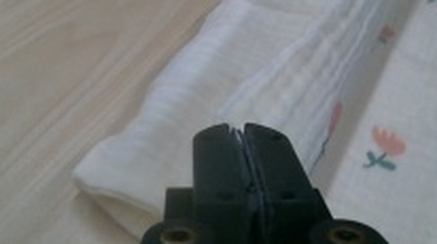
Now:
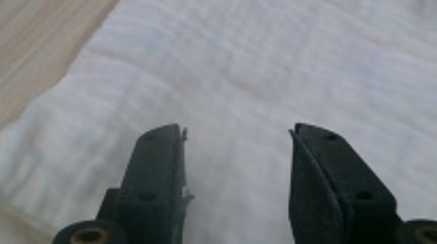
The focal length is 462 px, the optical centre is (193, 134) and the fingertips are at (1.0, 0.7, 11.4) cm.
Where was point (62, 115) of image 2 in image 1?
[141, 132]
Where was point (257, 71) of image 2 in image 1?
[280, 91]
